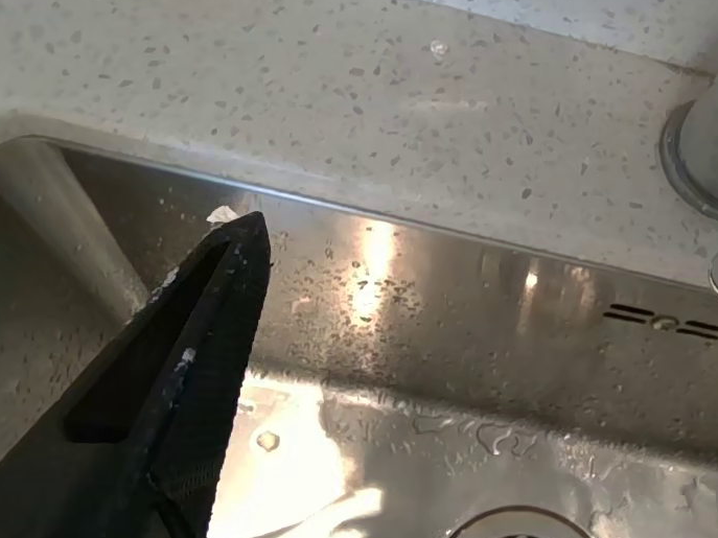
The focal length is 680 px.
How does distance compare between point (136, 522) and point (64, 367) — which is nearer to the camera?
point (136, 522)

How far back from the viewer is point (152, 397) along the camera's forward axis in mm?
86

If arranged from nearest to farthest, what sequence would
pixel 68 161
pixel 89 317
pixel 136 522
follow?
pixel 136 522 < pixel 68 161 < pixel 89 317

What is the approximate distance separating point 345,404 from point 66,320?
15.9cm

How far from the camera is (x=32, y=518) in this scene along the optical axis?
0.07 m

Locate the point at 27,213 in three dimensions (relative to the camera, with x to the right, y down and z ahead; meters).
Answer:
(-0.109, -0.019, 0.244)

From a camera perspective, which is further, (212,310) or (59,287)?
(59,287)

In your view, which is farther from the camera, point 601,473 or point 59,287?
point 601,473

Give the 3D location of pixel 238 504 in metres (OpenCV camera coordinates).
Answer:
(-0.060, 0.121, 0.362)

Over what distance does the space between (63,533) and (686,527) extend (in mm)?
371

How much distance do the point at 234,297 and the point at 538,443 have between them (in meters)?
0.31

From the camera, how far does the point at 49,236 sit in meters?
0.26

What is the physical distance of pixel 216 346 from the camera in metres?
0.10

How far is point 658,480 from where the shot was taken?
14.37 inches

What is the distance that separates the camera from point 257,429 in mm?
379

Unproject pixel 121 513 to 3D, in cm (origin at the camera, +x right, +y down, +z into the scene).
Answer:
(-2.4, 2.5, 7.4)

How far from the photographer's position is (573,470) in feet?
1.21

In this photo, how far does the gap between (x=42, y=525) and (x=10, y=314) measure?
0.20 meters

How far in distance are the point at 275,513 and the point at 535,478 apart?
0.14 metres

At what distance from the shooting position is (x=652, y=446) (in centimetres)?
36.7

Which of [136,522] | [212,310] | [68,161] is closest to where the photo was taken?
[136,522]

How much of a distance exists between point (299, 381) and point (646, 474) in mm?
204

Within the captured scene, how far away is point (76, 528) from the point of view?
71mm
